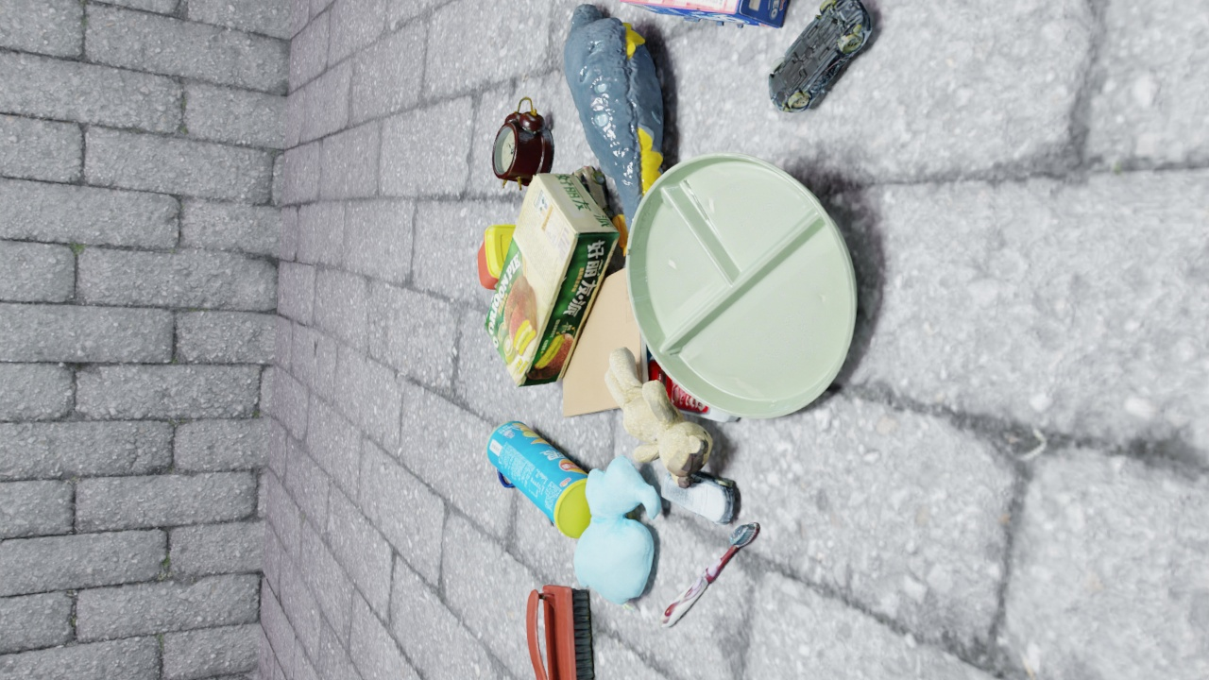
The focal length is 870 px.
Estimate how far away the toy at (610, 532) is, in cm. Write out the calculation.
Edge pixels: (629, 459), (605, 600)
Physical span: about 15.2 cm
Apparent span = sqrt((629 - 605)^2 + (600 - 459)^2) = 143 px
Depth = focal length * physical span / apparent span = 870 * 15.2 / 143 = 92.5 cm
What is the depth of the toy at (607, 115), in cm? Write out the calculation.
Edge pixels: (583, 4), (645, 192)
Physical span: about 21.4 cm
Apparent span = sqrt((645 - 583)^2 + (192 - 4)^2) = 198 px
Depth = focal length * physical span / apparent span = 870 * 21.4 / 198 = 94.0 cm
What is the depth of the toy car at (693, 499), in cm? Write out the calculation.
Edge pixels: (658, 480), (737, 506)
Physical span: about 7.9 cm
Apparent span = sqrt((737 - 658)^2 + (506 - 480)^2) = 83 px
Depth = focal length * physical span / apparent span = 870 * 7.9 / 83 = 82.8 cm
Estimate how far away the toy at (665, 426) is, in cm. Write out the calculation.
Edge pixels: (608, 358), (706, 462)
Physical span: about 13.8 cm
Apparent span = sqrt((706 - 608)^2 + (462 - 358)^2) = 143 px
Depth = focal length * physical span / apparent span = 870 * 13.8 / 143 = 84.0 cm
